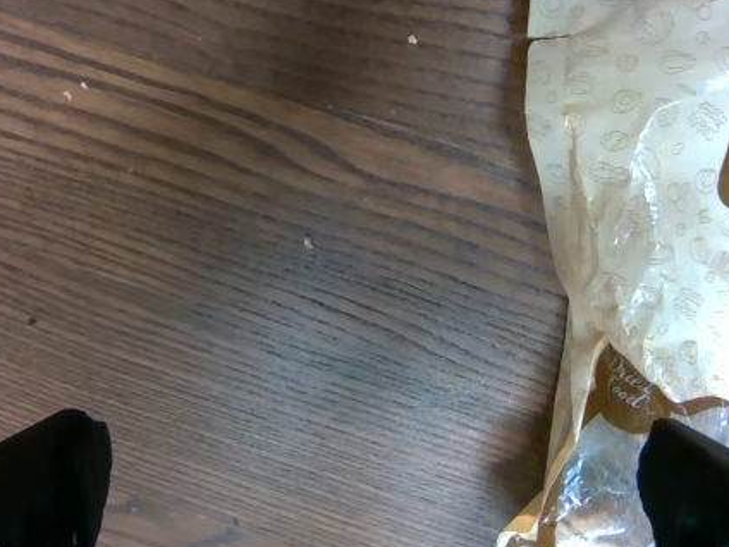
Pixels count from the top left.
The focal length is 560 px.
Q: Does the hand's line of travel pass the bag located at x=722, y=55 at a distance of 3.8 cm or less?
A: no
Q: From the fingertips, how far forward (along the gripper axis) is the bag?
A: about 4.5 cm
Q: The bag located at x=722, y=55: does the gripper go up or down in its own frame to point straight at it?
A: up
